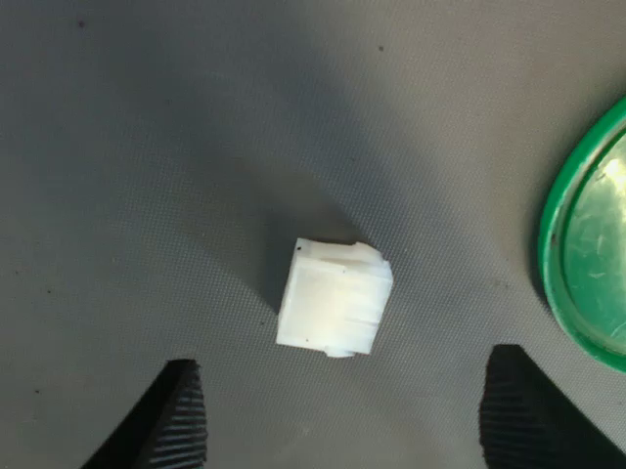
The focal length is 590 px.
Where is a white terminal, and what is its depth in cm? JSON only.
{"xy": [333, 298], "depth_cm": 14.3}
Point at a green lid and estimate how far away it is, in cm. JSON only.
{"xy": [550, 256], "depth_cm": 14.8}
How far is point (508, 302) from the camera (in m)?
0.158
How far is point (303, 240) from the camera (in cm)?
14.6
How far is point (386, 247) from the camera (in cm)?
15.0
